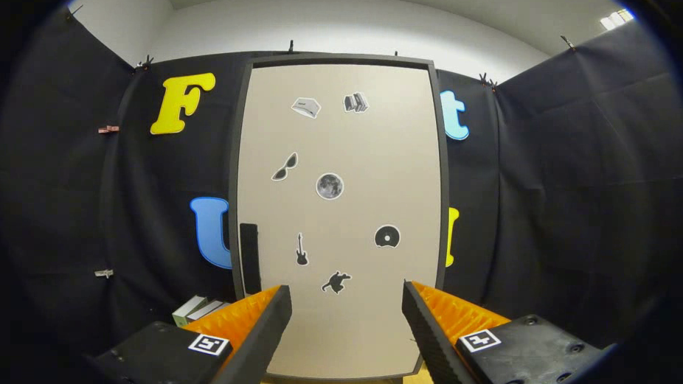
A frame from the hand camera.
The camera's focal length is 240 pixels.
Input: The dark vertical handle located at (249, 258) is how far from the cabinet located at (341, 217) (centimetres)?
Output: approximately 17.8 cm
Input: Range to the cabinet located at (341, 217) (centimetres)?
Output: approximately 39.1 cm
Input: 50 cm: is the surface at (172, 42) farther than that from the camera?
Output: yes
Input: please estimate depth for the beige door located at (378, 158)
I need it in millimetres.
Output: approximately 396 mm
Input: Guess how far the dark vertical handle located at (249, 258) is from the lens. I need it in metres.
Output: approximately 0.380 m
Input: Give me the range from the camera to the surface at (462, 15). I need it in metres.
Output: approximately 1.217 m
